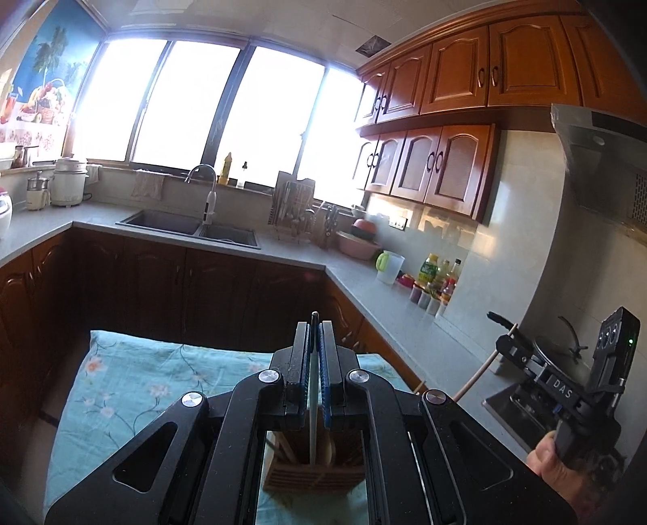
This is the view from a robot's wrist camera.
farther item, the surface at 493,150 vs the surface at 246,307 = surface at 246,307
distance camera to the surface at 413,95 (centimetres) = 100
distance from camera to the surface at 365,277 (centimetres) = 132
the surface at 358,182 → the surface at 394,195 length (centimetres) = 46
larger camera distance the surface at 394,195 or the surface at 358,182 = surface at 358,182
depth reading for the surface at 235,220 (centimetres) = 159
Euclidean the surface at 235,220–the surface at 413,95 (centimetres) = 133
